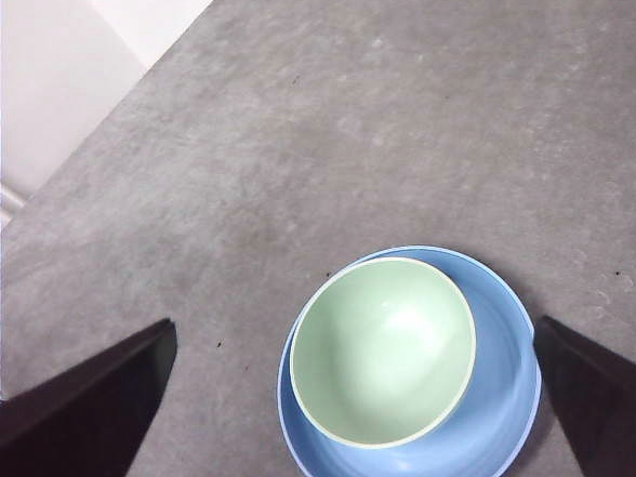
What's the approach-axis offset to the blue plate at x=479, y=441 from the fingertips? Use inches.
5.9in
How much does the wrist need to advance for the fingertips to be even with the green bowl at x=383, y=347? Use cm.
22.6cm
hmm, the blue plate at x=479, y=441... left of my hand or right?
right
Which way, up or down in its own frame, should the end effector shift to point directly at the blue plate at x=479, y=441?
down
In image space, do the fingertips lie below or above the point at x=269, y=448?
above
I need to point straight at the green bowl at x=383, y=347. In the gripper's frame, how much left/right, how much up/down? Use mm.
right 23mm, then down 171mm
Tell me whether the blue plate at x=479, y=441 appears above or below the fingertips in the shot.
below
